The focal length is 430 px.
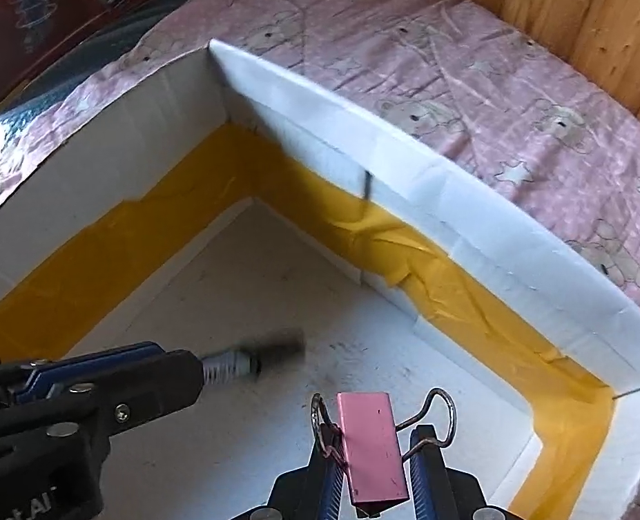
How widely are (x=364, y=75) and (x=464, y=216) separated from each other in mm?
244

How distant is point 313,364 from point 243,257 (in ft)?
0.25

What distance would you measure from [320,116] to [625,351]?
0.429 ft

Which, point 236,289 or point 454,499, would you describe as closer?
point 454,499

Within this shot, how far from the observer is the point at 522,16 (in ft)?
1.17

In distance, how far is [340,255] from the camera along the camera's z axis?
0.728ft

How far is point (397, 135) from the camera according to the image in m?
0.13

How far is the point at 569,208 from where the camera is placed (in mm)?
254

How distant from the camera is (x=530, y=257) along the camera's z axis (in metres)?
0.12

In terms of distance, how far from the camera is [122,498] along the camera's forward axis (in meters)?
0.19

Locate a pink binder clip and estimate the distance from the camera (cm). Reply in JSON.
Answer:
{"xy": [370, 453], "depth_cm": 10.1}

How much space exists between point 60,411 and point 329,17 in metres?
0.40

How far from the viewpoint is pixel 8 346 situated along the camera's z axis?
0.16 metres

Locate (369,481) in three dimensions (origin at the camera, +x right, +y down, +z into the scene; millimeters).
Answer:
(11, 55, 95)

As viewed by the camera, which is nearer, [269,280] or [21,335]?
[21,335]

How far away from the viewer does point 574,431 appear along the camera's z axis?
0.14m

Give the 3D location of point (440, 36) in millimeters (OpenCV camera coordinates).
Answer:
(106, -218, 355)

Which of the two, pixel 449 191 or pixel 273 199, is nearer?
pixel 449 191
